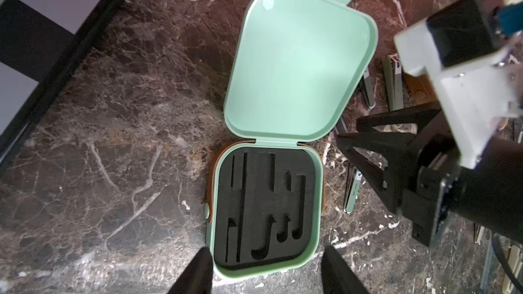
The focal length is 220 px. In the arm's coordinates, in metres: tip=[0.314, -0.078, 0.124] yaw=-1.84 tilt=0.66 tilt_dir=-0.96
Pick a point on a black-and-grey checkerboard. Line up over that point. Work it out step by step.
Black-and-grey checkerboard: pixel (3, 25)
Going straight down, the gripper lands at: (214, 203)
Error right in the picture ≈ -0.115 m
Error up in the picture ≈ 0.104 m
Picture right, in the arm's axes = (cos(yaw), sin(yaw)) = (cos(-1.84), sin(-1.84)) = (-0.266, -0.964)
Picture up, in the arm's axes = (-sin(yaw), cos(yaw)) = (0.964, -0.266)
Move = error right · picture right + error up · picture up = -0.115 · (-0.266, -0.964) + 0.104 · (0.964, -0.266) = (0.131, 0.083) m
Goal = tip + move = (0.314, -0.078) + (0.131, 0.083) = (0.445, 0.005) m
Distance to move = √(0.131² + 0.083²) = 0.155 m
Lined up to begin with (within 0.02 m)? 0.155 ≥ 0.02, so no
